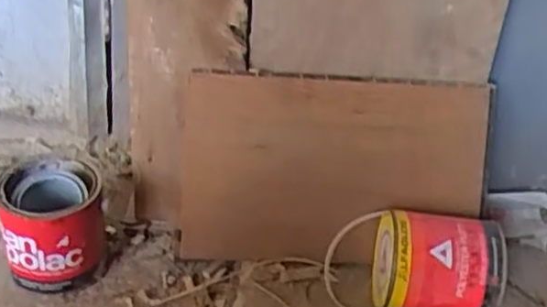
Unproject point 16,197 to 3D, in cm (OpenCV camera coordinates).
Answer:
(-36.5, 6.2, 101.0)

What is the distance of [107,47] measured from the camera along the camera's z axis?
1286mm

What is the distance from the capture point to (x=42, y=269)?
40.98 inches

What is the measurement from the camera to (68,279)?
1080 millimetres

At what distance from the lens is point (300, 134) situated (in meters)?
1.099

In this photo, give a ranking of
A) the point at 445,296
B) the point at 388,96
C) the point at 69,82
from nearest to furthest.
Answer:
the point at 445,296 < the point at 388,96 < the point at 69,82

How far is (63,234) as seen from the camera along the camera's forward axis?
1.014 meters

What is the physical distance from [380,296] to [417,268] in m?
0.080

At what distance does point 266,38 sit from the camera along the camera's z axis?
108.7 centimetres

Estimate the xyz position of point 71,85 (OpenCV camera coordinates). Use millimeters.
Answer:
(-382, -128, 1348)

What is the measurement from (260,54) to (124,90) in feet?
1.167

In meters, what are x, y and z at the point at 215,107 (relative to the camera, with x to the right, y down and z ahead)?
(-0.089, -0.071, 1.098)

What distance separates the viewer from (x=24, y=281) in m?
1.078

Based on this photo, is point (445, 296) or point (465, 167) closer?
point (445, 296)

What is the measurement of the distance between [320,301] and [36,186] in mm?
447

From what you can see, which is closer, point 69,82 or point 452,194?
point 452,194

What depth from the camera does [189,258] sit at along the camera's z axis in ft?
3.801

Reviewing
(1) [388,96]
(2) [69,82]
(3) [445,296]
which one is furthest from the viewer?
(2) [69,82]

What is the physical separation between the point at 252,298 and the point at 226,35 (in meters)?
0.396

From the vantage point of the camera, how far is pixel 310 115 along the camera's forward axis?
3.587 feet

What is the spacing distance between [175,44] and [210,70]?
2.54 inches

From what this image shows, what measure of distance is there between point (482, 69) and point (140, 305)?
641 mm

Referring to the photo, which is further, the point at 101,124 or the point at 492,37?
the point at 101,124
